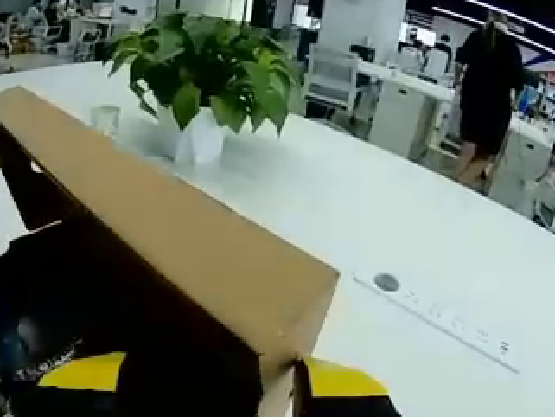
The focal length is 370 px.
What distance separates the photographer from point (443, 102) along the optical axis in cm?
301.6

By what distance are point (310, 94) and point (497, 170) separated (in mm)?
1808

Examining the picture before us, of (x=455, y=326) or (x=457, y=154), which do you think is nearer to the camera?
(x=455, y=326)

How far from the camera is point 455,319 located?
18.54 inches

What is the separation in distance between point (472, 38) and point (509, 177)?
1117mm

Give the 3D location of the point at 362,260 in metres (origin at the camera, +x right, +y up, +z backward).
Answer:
(0.132, -0.080, -0.553)

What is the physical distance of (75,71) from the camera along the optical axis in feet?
4.326

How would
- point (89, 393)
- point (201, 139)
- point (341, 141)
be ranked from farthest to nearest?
point (341, 141) > point (201, 139) > point (89, 393)

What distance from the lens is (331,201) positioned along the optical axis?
0.705 m

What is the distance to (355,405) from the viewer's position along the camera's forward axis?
80 mm

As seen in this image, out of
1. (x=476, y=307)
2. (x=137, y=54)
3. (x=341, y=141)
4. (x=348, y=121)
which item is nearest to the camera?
(x=476, y=307)

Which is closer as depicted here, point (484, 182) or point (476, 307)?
point (476, 307)

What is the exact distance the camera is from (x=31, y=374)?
21.0 cm

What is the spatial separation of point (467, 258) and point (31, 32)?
19.743 feet

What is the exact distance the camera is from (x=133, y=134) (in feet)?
2.644

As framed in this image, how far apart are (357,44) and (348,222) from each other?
5.144m

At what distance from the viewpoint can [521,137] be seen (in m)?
2.441

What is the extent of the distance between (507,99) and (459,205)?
201.5 cm

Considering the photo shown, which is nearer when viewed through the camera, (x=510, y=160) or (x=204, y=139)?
(x=204, y=139)

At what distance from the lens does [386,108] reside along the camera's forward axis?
9.931ft

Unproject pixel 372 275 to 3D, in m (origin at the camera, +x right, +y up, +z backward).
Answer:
(0.143, -0.100, -0.526)

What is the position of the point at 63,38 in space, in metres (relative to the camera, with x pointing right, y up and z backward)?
(-3.164, 2.589, -4.398)

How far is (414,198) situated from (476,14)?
6.440 metres
